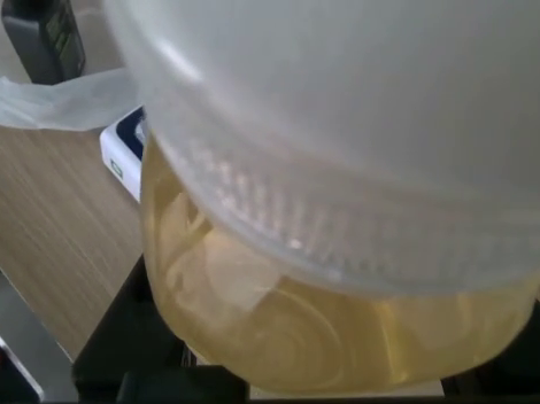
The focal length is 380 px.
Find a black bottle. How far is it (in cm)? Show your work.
Location: (39, 23)
Opposite edges: (14, 46), (76, 28)
Apparent span = sqrt((76 - 14)^2 + (46 - 28)^2) = 65 px
True span: about 5.6 cm
Depth = focal length * true span / apparent span = 380 * 5.6 / 65 = 32.7 cm
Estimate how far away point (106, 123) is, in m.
0.371
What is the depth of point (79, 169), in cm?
35.6
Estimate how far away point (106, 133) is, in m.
0.318
